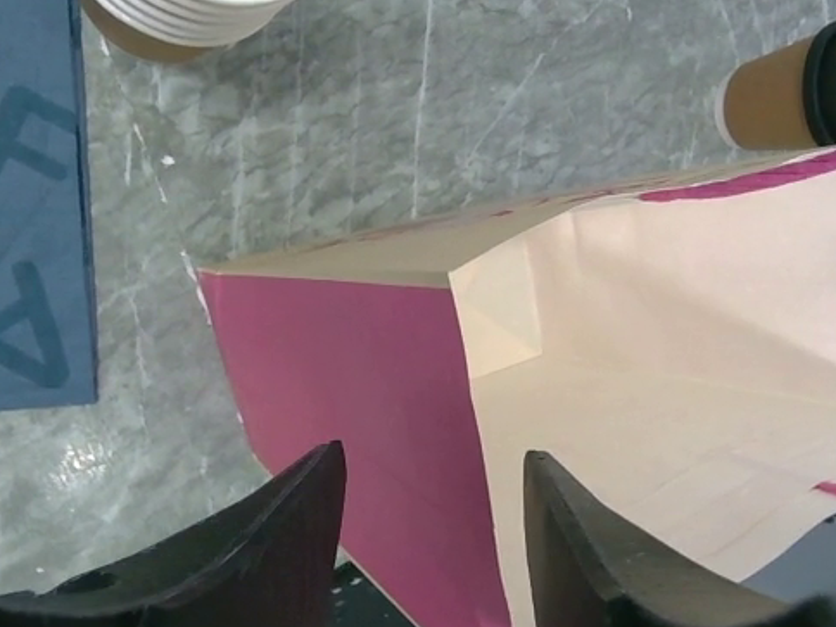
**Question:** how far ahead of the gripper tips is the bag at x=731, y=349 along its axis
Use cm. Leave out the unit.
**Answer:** 13.3

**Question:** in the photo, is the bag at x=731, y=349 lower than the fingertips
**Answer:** no

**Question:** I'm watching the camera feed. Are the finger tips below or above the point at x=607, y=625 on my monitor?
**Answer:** above

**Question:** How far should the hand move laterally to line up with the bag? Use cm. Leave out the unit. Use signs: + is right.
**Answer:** 13.2

